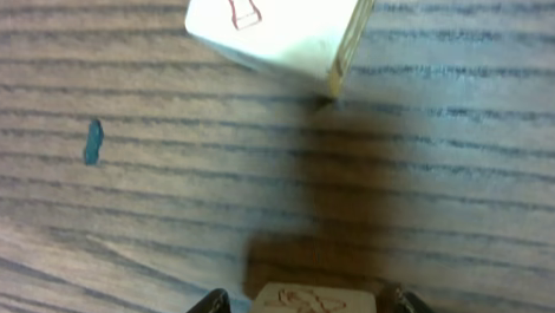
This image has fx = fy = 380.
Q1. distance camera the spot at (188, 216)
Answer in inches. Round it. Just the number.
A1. 4

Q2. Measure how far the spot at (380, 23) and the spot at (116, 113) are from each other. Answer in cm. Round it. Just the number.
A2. 8

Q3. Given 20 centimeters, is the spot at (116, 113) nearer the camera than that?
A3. yes

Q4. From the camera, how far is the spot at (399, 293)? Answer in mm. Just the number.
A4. 91

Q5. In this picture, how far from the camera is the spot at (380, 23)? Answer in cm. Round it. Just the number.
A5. 10

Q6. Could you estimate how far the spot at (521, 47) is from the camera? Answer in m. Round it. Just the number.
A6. 0.09

